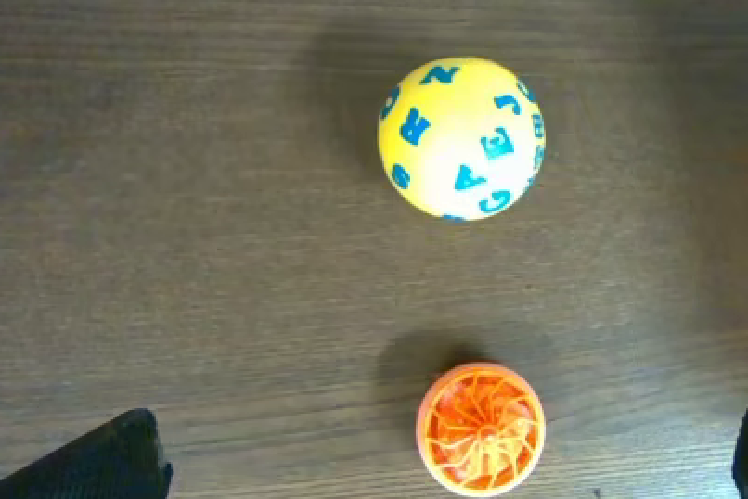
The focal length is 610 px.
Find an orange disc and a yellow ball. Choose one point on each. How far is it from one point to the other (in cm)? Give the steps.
Orange disc: at (481, 418), depth ≈ 23.7 cm
Yellow ball: at (461, 114), depth ≈ 21.6 cm
Offset across the image ≈ 11.6 cm
Depth offset = 23.7 - 21.6 = 2.1 cm
Total distance = √(offset across the image² + depth offset²) = √(11.6² + 2.1²) = 11.8 cm
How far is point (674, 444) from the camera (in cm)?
27.4
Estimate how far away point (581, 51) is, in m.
0.296
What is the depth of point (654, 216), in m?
0.289
